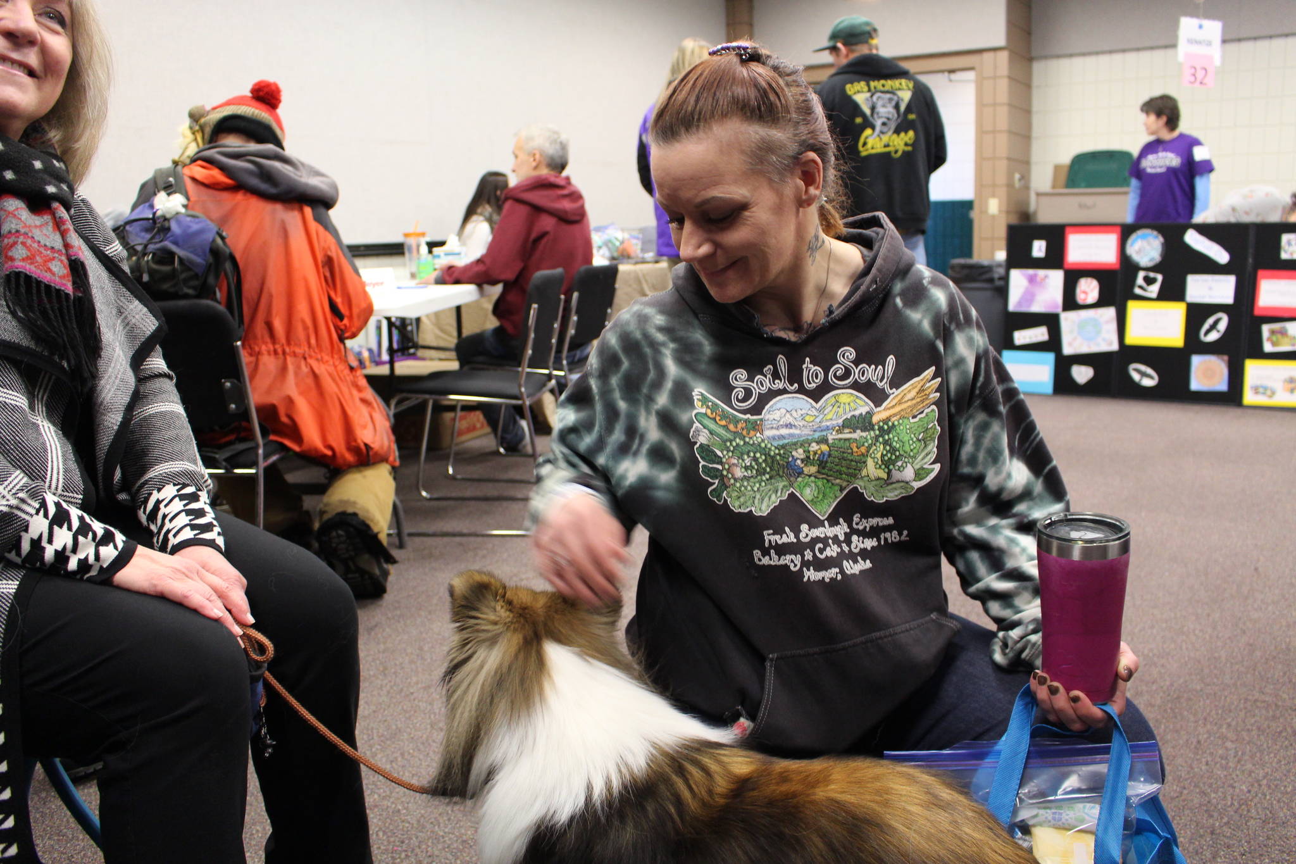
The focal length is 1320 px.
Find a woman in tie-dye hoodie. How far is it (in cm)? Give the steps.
Pixel: (801, 455)
Endpoints: (687, 76), (895, 745)
Apparent size = √((895 - 687)² + (745 - 76)²) = 701 px
True size ≈ 82.5 cm
Depth = focal length · true size / apparent size = 1320 · 82.5 / 701 = 155.3 cm
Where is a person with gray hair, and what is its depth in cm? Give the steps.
Pixel: (525, 253)
Endpoints: (499, 442), (554, 128)
Apparent size = √((554 - 499)² + (442 - 128)²) = 319 px
True size ≈ 98.8 cm
Depth = focal length · true size / apparent size = 1320 · 98.8 / 319 = 408.8 cm
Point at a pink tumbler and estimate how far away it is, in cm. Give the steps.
Pixel: (1083, 599)
Endpoints: (1083, 513), (1091, 701)
Apparent size = √((1091 - 1083)² + (701 - 513)²) = 188 px
True size ≈ 19.4 cm
Depth = focal length · true size / apparent size = 1320 · 19.4 / 188 = 136.2 cm
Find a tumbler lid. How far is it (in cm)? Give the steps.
Pixel: (1084, 537)
Endpoints: (1036, 534), (1129, 538)
Apparent size = √((1129 - 1036)² + (538 - 534)²) = 93 px
True size ≈ 9.6 cm
Depth = focal length · true size / apparent size = 1320 · 9.6 / 93 = 136.3 cm
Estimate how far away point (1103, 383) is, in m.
5.35
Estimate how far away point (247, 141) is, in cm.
300.9
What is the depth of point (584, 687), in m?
1.38
